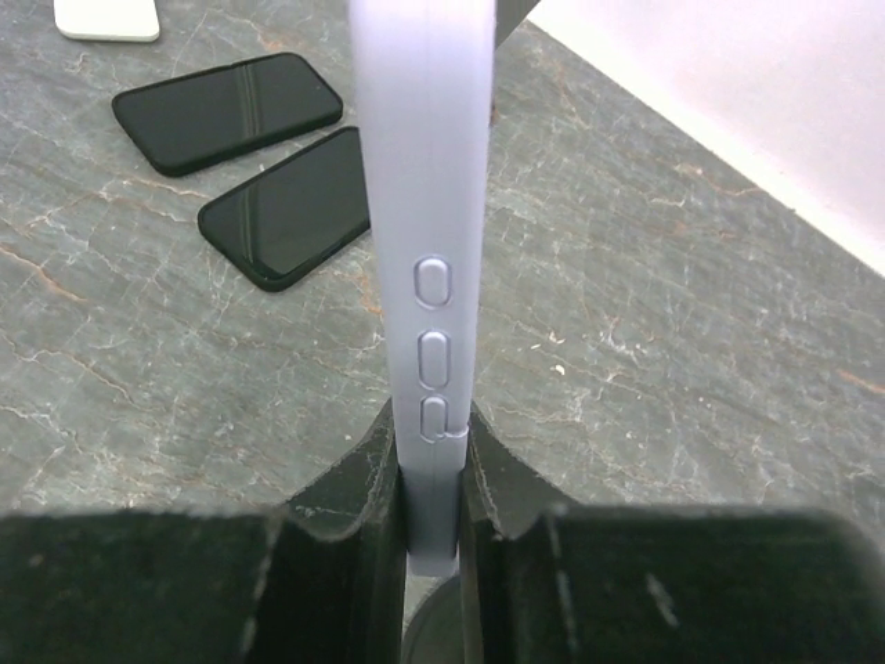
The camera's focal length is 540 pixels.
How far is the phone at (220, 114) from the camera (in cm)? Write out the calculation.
Actual size: about 15.0 cm
Endpoints: (133, 139), (327, 84)
Size in the image = sqrt((327 - 133)^2 + (139 - 84)^2) = 202 px
Distance = focal length * actual size / size in the image = 540 * 15.0 / 202 = 40.1 cm
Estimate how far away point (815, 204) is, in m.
0.572
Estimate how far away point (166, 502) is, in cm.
26.8
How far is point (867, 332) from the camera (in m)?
0.500
